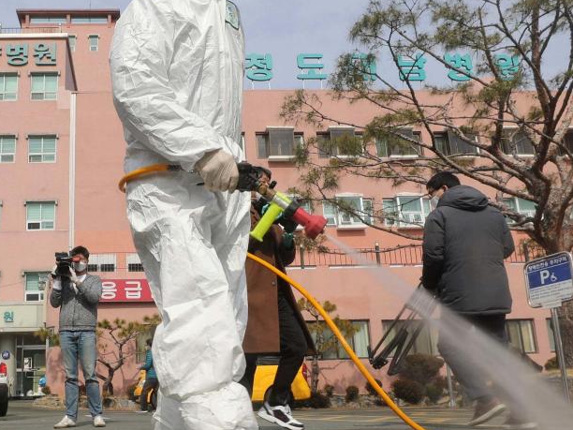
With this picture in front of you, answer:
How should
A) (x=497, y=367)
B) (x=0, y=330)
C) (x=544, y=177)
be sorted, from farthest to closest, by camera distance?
(x=0, y=330)
(x=544, y=177)
(x=497, y=367)

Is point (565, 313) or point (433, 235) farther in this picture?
point (565, 313)

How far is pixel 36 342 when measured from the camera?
98.7ft

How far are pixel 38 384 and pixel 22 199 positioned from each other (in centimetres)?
793

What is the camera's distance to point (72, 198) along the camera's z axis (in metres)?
30.8

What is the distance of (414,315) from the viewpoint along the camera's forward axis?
513 cm

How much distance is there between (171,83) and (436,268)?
327cm

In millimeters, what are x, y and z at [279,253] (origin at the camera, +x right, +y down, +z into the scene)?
(-49, 254, 4910)

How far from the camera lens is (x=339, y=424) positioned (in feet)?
20.3

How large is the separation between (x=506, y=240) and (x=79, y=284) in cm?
391

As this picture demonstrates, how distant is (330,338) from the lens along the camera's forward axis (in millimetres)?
21401

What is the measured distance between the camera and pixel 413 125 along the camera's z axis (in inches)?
573

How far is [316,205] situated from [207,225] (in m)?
13.5

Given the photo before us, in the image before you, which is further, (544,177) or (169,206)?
(544,177)

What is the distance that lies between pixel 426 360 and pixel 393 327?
13.6 metres

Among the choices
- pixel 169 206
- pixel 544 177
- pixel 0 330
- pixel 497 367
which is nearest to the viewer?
pixel 169 206

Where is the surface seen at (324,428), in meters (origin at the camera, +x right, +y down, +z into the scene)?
(0.28, 1.59, 5.55)

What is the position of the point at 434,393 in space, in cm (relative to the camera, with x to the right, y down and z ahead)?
(360, 435, 1835)

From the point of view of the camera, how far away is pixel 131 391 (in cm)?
2139

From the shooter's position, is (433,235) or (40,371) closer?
(433,235)

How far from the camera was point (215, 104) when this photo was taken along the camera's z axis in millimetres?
2810

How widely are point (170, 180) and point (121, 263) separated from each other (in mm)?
26440

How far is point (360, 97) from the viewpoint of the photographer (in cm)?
1484
